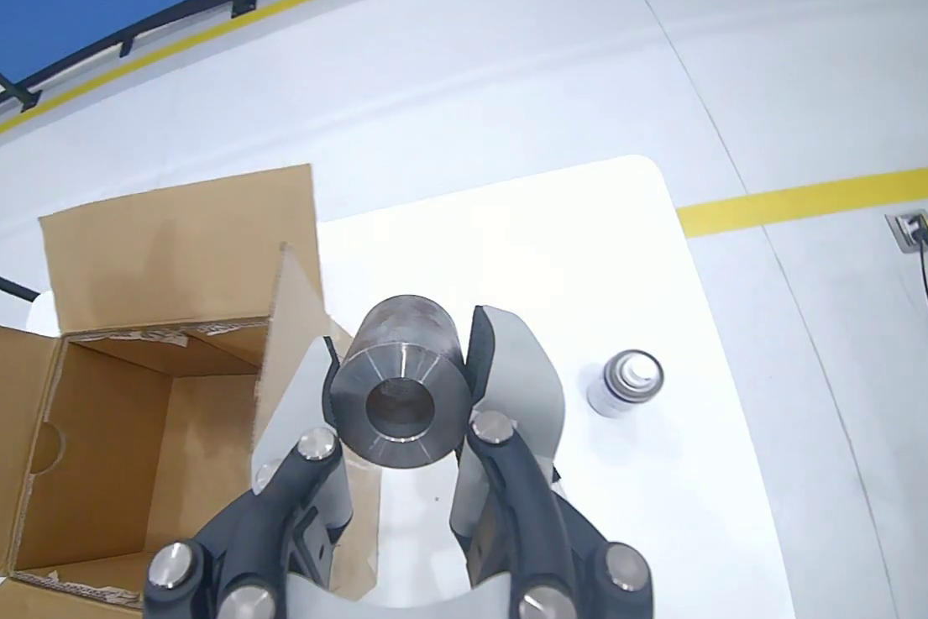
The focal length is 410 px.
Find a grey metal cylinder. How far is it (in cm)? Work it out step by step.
Pixel: (401, 394)
Endpoints: (331, 396), (463, 370)
Apparent size = √((463 - 331)² + (396 - 370)²) = 135 px
Physical size ≈ 3.3 cm
Distance = focal length × physical size / apparent size = 410 × 3.3 / 135 = 10.0 cm
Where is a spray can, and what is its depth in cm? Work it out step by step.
Pixel: (632, 375)
Endpoints: (612, 358), (635, 404)
Apparent size = √((635 - 612)² + (404 - 358)²) = 51 px
Physical size ≈ 4.2 cm
Distance = focal length × physical size / apparent size = 410 × 4.2 / 51 = 33.8 cm
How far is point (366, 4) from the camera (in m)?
1.723
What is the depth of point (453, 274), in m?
0.487
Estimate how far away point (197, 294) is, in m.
0.355
